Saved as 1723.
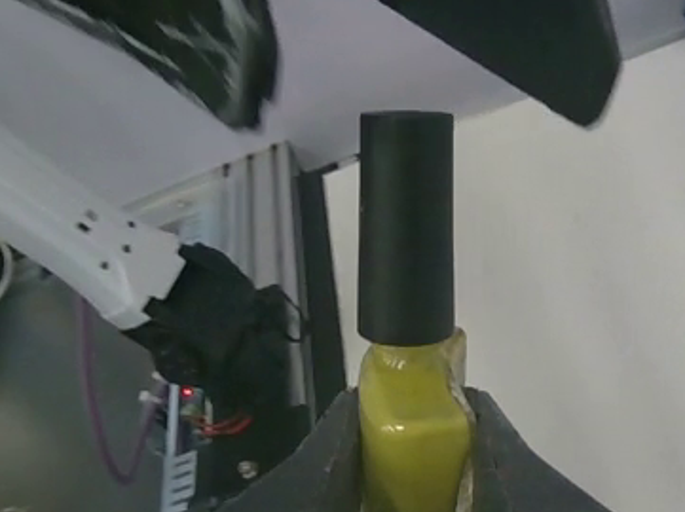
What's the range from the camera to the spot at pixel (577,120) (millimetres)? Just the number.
146

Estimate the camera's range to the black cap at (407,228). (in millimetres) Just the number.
113

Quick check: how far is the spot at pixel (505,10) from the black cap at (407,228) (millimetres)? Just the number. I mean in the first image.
69

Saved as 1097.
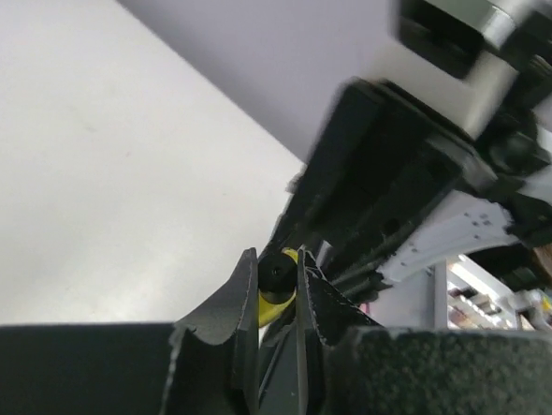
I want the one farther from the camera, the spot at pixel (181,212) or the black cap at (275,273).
spot at pixel (181,212)

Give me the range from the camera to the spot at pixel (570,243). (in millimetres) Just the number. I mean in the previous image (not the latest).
594

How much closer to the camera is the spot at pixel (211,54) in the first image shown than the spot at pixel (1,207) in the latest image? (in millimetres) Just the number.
356

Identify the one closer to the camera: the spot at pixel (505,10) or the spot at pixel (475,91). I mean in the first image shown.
spot at pixel (505,10)

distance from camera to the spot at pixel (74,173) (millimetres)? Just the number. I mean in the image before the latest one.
849

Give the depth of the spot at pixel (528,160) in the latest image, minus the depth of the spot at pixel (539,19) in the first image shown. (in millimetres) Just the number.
105

